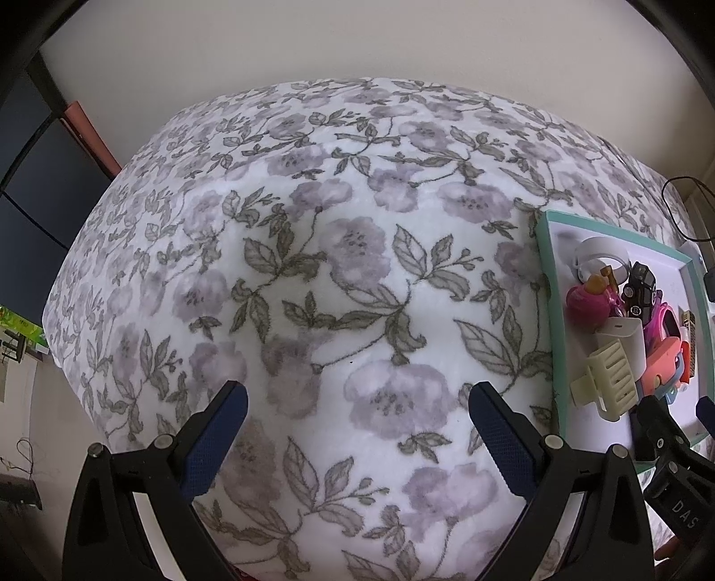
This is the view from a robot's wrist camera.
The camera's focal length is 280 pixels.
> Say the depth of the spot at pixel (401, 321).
It's roughly 206 mm from the lens.
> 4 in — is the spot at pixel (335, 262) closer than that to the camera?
no
